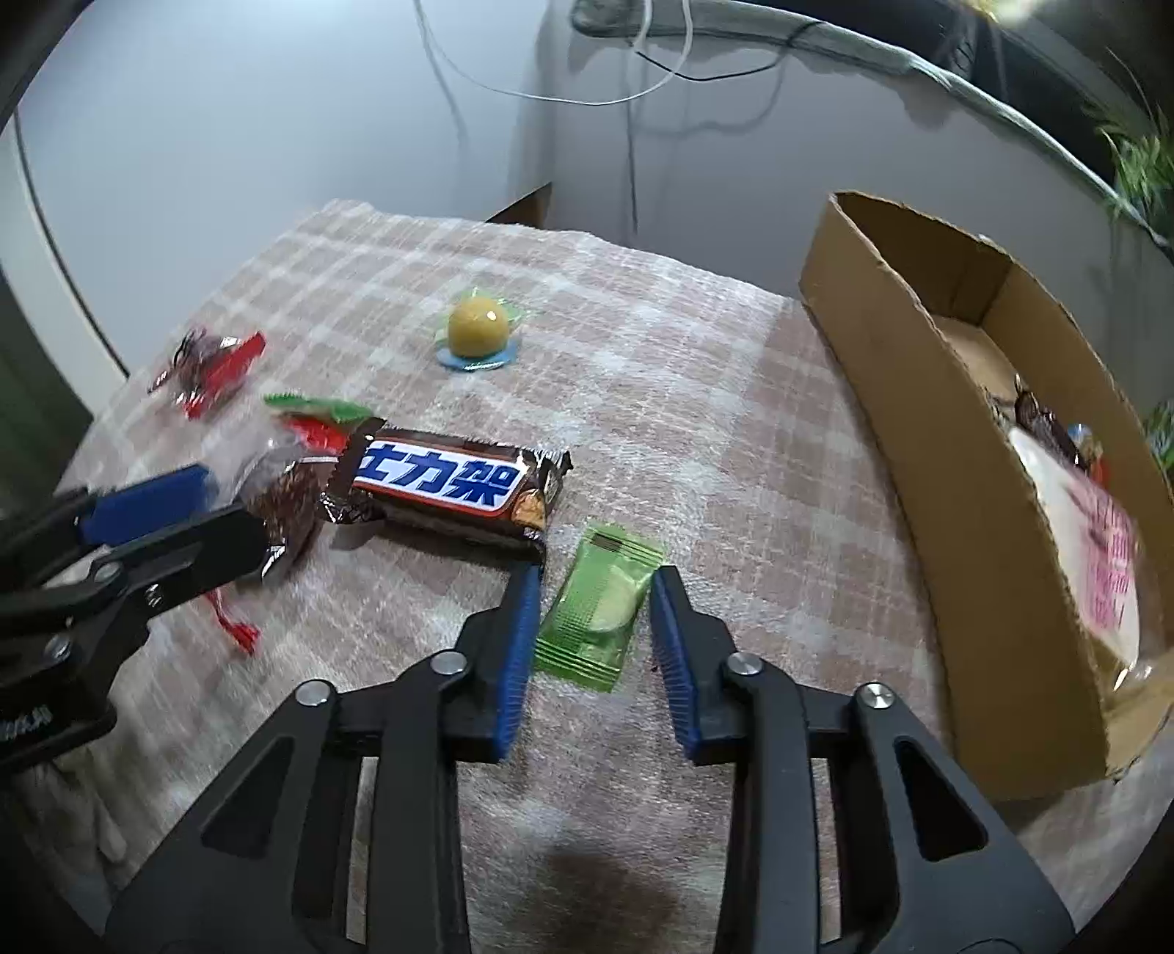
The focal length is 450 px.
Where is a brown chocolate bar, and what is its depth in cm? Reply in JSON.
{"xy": [448, 481], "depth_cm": 12.0}
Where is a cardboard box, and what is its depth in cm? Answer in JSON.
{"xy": [947, 470], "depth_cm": 10.6}
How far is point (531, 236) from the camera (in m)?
0.23
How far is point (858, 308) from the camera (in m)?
0.15
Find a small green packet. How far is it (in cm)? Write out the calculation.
Pixel: (599, 606)
Edges: (558, 591), (636, 621)
Size in pixels = sqrt((636 - 558)^2 + (621 - 591)^2) = 84 px
Actual size ≈ 2.3 cm
Distance = focal length * actual size / size in pixels = 450 * 2.3 / 84 = 12.3 cm
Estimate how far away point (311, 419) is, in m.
0.14
